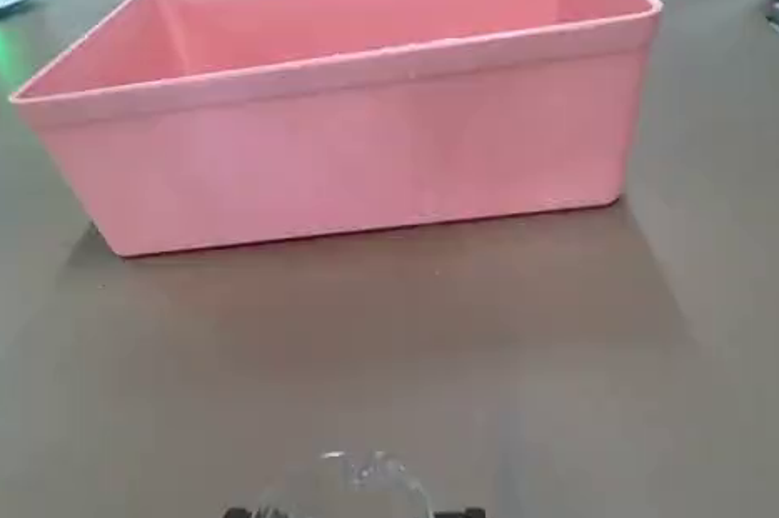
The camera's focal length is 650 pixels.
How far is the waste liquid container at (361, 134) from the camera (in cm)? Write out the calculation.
Actual size ≈ 30.4 cm
Opposite edges: (28, 122), (648, 56)
Apparent size = sqrt((648 - 28)^2 + (122 - 56)^2) = 624 px
Distance = focal length * actual size / apparent size = 650 * 30.4 / 624 = 31.7 cm
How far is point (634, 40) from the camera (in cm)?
29.2
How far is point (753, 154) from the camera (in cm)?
38.2
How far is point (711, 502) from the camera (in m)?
0.22
